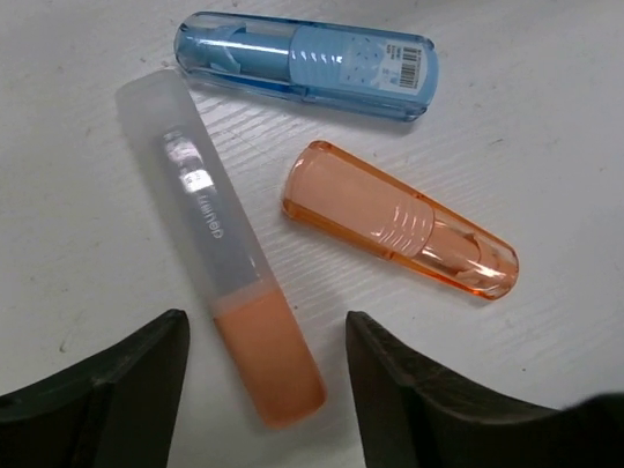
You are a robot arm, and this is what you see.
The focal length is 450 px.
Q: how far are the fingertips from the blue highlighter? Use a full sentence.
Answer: From the fingertips, the distance to the blue highlighter comes to 82 mm.
